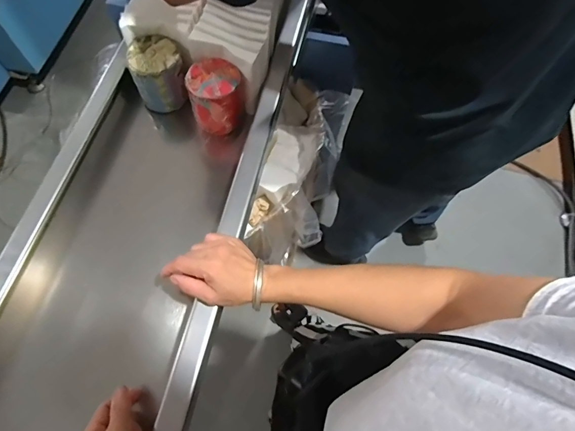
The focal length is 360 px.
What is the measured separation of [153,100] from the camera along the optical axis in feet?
1.94

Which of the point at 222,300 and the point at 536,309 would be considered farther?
the point at 222,300

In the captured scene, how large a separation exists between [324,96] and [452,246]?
903 millimetres

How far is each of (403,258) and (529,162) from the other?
2.245ft

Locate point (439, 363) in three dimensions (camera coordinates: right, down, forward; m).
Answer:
(0.107, 0.106, 0.268)

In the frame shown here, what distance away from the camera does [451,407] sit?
23.6 centimetres

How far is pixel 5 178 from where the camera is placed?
1.48 meters

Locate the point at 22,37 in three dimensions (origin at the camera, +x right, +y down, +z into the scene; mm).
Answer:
(-1096, -737, 1403)

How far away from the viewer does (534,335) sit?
24.1 cm

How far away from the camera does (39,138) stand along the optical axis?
5.282 ft

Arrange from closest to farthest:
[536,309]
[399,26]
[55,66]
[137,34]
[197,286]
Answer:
[536,309]
[399,26]
[197,286]
[137,34]
[55,66]

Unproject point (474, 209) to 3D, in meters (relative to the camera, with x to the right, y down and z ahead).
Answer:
(0.730, -0.025, 1.491)

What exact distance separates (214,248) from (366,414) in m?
0.25

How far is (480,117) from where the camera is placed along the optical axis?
50.2 centimetres

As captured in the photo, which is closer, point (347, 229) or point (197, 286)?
point (197, 286)

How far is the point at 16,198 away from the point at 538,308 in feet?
6.05

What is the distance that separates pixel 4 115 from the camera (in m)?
1.62

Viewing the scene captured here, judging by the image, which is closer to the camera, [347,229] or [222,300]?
[222,300]

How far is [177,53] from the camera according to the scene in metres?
0.57

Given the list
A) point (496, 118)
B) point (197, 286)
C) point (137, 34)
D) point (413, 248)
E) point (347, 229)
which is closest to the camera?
point (197, 286)

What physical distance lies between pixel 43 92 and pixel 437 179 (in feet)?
6.06

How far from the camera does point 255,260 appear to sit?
46.8cm

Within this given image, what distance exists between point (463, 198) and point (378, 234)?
2.252 ft
